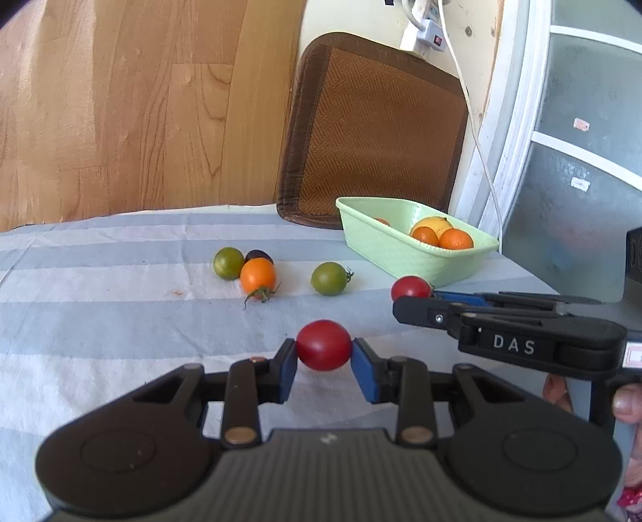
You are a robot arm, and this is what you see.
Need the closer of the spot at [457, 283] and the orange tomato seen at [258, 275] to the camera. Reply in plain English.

In the comparison between the spot at [457, 283] and the orange tomato seen at [258, 275], the closer to the camera is the orange tomato seen at [258, 275].

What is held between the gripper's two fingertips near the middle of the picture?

It is a round, shiny red tomato.

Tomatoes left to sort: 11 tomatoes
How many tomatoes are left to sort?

There are 11 tomatoes left to sort.

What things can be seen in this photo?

Tomatoes, light green basket, striped cloth, brown mesh panel, white cable, black gripper, part of a hand

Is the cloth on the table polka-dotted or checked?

Striped

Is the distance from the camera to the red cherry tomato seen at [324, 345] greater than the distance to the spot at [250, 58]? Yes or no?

no

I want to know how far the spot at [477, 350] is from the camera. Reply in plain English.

Seen from the camera, the spot at [477, 350] lies at a depth of 13.2 cm.

